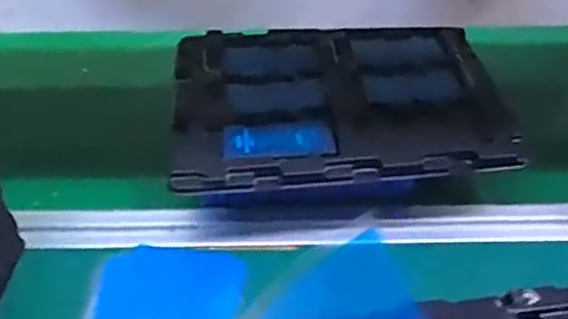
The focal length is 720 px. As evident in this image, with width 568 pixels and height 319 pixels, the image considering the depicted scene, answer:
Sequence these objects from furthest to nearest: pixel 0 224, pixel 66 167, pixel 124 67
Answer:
pixel 66 167, pixel 124 67, pixel 0 224

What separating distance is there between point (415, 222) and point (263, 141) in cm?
14.3

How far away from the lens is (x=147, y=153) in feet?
3.463

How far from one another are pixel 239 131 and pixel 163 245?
11.2cm

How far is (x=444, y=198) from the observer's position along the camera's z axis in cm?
60.9

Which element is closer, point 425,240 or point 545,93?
point 425,240

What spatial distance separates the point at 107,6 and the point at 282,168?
0.177m

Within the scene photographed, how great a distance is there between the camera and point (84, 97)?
1.041m

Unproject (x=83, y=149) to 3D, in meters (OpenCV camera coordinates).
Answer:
(-0.296, -0.016, 1.072)

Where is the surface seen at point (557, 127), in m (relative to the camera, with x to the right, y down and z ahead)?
(0.383, -0.045, 0.985)

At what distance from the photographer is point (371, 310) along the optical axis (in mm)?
475

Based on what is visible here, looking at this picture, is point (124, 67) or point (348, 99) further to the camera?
point (124, 67)

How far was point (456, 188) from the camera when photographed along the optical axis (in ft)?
1.992

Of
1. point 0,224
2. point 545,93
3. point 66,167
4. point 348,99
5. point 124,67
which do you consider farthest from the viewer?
point 66,167

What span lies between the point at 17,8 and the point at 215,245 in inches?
9.30

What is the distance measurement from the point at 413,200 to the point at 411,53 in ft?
0.463

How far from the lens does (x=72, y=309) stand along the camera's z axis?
54.3cm

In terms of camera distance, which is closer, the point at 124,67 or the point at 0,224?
the point at 0,224

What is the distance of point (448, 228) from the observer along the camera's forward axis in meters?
0.591

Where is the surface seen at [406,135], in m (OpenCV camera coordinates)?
(0.104, -0.020, 0.602)

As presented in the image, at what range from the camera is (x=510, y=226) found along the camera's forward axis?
0.598m

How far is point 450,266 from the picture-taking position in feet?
1.869

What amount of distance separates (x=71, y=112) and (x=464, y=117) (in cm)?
64.6
